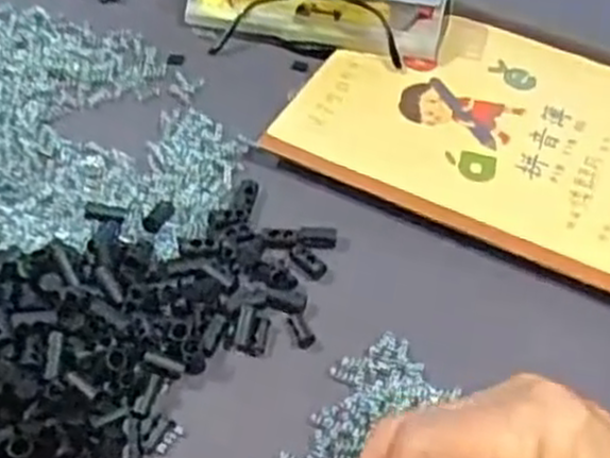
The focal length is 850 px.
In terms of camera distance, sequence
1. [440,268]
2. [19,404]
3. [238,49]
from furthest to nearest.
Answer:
1. [238,49]
2. [440,268]
3. [19,404]

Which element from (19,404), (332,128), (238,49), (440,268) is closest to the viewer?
(19,404)

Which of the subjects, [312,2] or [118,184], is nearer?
[118,184]

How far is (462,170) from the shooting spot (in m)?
0.43

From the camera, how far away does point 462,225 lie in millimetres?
408

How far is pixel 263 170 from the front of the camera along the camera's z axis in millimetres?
444

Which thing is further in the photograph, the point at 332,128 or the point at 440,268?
the point at 332,128

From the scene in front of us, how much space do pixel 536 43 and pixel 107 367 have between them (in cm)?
29.7

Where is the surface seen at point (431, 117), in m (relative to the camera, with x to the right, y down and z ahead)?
(0.068, -0.060, 0.448)

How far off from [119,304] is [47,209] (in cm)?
8.4

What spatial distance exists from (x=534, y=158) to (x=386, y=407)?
0.518 feet

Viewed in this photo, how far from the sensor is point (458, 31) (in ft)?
1.62

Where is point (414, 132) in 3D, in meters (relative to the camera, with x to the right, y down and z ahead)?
(0.058, -0.051, 0.441)

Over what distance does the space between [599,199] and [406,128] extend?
10.6 centimetres

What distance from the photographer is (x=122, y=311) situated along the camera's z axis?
37.0 cm

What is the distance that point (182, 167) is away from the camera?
0.44 m

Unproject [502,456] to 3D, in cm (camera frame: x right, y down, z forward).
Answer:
(5.4, 6.2, 22.7)

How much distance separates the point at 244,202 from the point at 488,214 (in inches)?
4.77

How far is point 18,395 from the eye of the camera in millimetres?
347

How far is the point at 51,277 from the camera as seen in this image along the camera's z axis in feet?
1.24

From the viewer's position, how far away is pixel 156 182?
0.44 m

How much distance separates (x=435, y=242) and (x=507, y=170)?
0.06 metres

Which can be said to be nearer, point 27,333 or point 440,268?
point 27,333
